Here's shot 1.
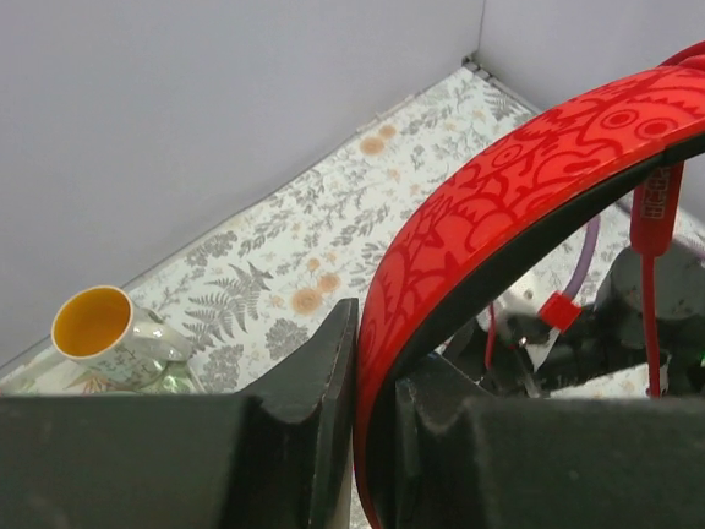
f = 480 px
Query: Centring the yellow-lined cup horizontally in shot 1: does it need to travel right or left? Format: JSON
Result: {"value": "right"}
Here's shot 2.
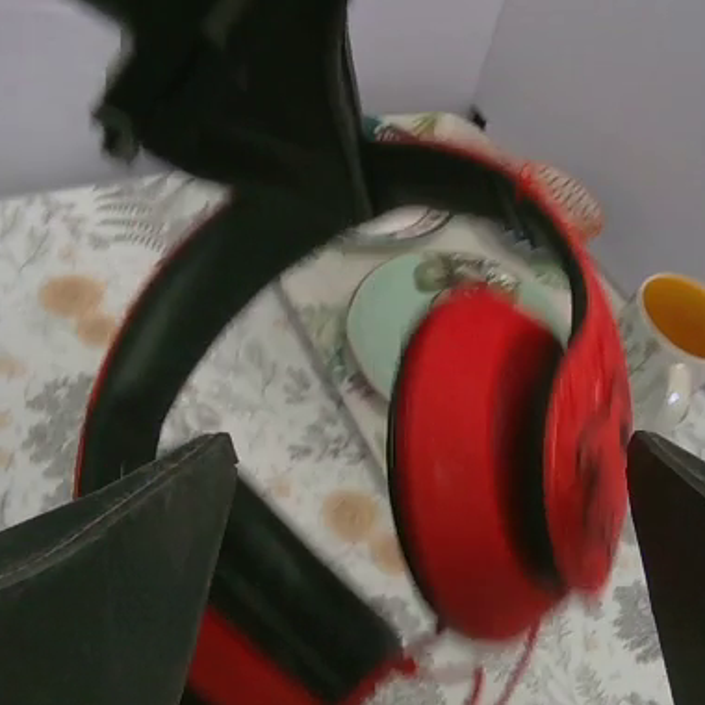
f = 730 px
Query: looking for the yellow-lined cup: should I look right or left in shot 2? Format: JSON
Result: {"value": "right"}
